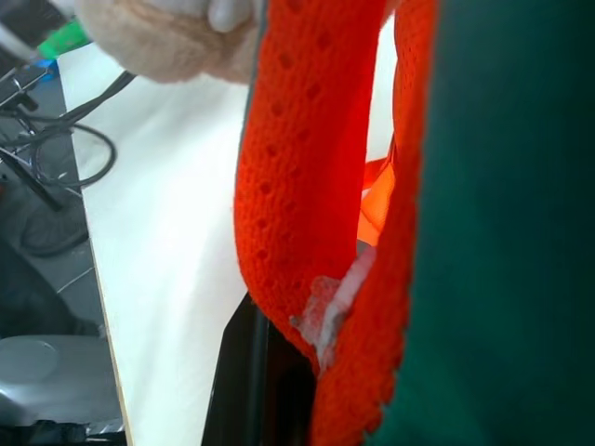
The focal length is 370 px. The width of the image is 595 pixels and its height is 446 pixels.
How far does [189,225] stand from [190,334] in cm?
8.3

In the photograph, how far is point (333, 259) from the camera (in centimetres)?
6.5

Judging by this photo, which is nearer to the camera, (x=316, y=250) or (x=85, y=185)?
(x=316, y=250)

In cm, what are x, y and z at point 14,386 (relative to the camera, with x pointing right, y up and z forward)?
(-23.9, -14.1, 31.1)

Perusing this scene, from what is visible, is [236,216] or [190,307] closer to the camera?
[236,216]

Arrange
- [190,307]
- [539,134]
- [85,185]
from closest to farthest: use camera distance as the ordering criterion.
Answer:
[539,134] → [190,307] → [85,185]

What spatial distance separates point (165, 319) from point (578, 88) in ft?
0.76

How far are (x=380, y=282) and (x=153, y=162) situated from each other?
301 millimetres

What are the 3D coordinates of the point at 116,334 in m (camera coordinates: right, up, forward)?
(-0.108, -0.069, 0.222)

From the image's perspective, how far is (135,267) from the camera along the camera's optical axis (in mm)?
257

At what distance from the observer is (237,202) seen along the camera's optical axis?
62 mm

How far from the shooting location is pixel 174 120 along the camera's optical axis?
349 mm

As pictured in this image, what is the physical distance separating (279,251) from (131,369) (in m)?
0.19

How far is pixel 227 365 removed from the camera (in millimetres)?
63

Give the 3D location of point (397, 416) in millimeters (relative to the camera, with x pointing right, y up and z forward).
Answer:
(18, -33, 62)

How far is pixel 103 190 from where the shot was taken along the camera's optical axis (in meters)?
0.31

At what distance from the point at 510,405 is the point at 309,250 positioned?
0.04m

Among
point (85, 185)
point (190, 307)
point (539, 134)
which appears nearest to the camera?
point (539, 134)

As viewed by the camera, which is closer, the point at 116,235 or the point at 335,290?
the point at 335,290

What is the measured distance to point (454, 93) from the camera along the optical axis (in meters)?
0.05

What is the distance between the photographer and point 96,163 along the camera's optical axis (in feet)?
1.11

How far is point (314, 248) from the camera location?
0.06 meters

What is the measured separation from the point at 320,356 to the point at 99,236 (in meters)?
0.27
